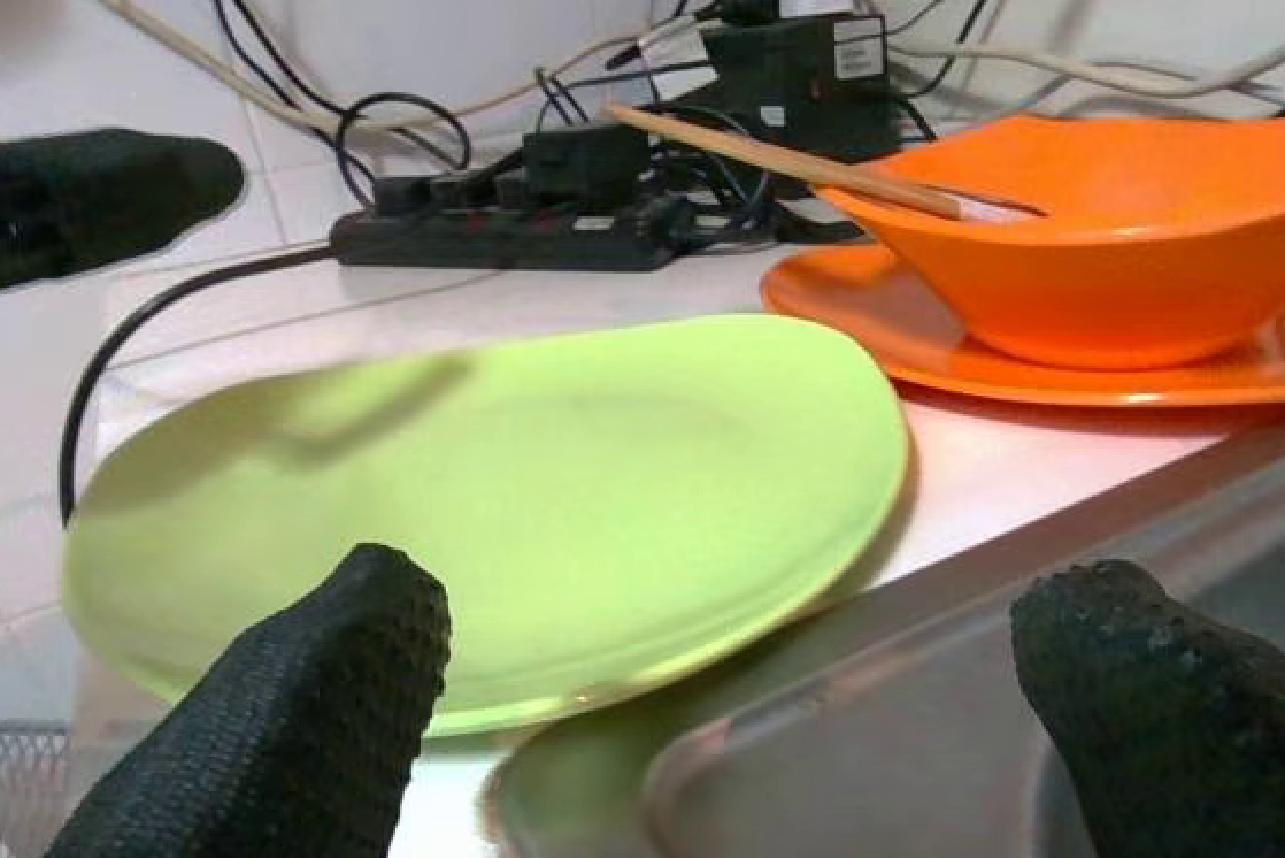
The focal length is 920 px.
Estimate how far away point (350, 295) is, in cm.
53.1
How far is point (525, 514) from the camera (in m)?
0.245
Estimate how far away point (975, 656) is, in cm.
17.8
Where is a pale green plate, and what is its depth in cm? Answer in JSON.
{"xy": [624, 500], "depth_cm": 24.4}
